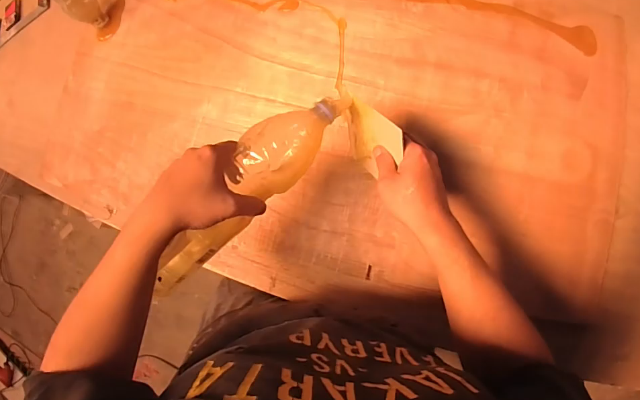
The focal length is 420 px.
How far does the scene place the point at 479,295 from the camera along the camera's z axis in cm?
42.4

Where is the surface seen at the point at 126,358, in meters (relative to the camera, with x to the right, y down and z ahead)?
(-0.199, 0.164, 0.370)

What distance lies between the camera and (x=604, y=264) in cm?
60.2

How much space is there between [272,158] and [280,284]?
31.5 centimetres

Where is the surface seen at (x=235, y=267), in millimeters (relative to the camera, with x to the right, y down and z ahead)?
(-151, 122, 724)

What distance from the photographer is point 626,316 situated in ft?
1.916

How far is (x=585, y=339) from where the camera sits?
0.598 meters

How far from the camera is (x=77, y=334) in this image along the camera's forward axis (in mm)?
328

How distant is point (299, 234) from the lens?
705 mm

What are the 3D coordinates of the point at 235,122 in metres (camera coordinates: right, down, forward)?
(-0.156, -0.142, 0.742)

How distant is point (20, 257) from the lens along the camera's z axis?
1.847 metres

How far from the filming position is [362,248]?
68.2 centimetres

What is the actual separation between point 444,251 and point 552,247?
30.7 cm

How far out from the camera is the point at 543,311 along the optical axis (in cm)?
61.6
